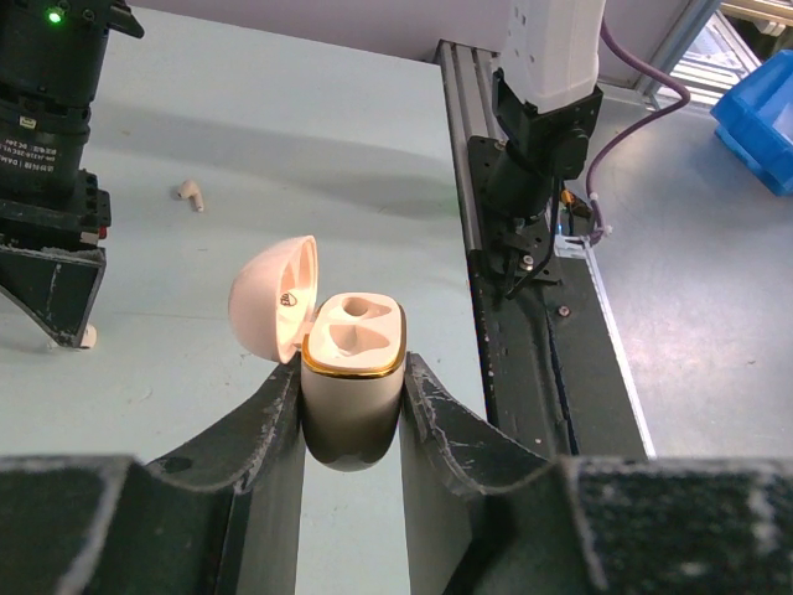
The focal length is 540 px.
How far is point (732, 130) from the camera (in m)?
0.69
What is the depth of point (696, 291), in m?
0.53
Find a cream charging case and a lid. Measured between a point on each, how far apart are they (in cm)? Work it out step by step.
Cream charging case: at (346, 334), depth ≈ 11.6 cm
Lid: at (273, 288), depth ≈ 11.1 cm
Gap across the image ≈ 1.8 cm
Depth gap = 11.6 − 11.1 = 0.5 cm
Distance = √(gap across the image² + depth gap²) = √(1.8² + 0.5²) = 1.9 cm
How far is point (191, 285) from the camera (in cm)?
41.7
